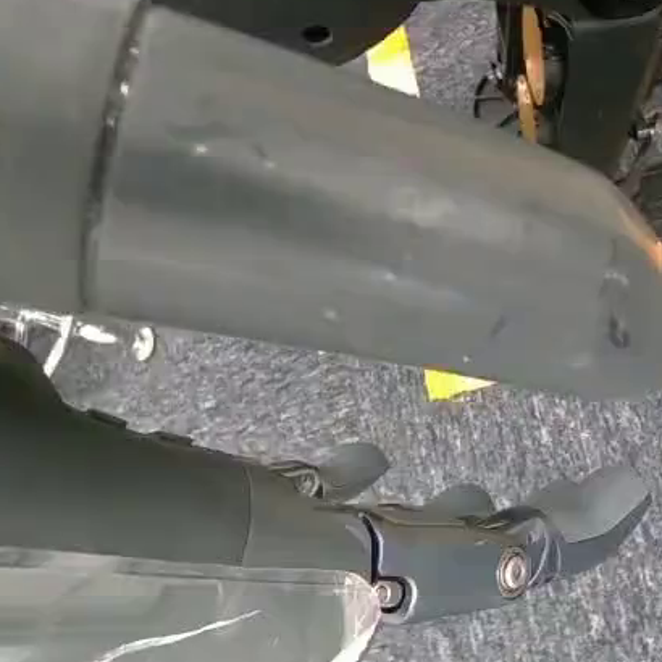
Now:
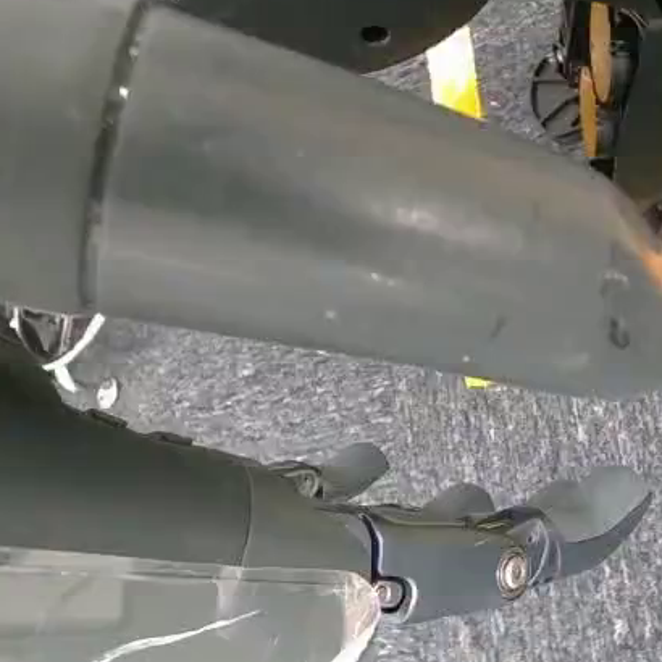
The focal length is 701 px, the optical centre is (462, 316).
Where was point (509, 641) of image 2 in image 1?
[489, 649]
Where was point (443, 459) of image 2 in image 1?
[413, 470]
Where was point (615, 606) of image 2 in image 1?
[591, 602]
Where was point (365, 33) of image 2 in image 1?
[308, 33]
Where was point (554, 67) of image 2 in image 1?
[494, 83]
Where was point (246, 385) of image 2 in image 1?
[208, 417]
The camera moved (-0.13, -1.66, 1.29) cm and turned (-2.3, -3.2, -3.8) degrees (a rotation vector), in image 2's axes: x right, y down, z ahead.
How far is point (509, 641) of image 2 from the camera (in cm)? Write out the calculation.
Match in image 1: (489, 649)
Lens distortion: small
Corrected for the turn = (489, 649) rotated by (2.3, 3.2, 3.8) degrees = (507, 618)
Parallax in y = 618 - 641 = -23 px
Pixels from centre = 618 - 316 = 302 px
Depth = (focal length * move down - pixels from centre * move ahead) / parallax = (701 * (-1.66) - 302 * 1.29) / (-23) = (-1163.66 - 389.58) / (-23) = -1553.24 / (-23) = 67.5 cm
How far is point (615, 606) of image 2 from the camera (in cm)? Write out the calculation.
Match in image 1: (591, 602)
Lens distortion: small
Corrected for the turn = (591, 602) rotated by (2.3, 3.2, 3.8) degrees = (611, 582)
Parallax in y = 582 - 606 = -24 px
Pixels from centre = 582 - 316 = 266 px
Depth = (focal length * move down - pixels from centre * move ahead) / parallax = (701 * (-1.66) - 266 * 1.29) / (-24) = (-1163.66 - 343.14) / (-24) = -1506.8 / (-24) = 62.8 cm
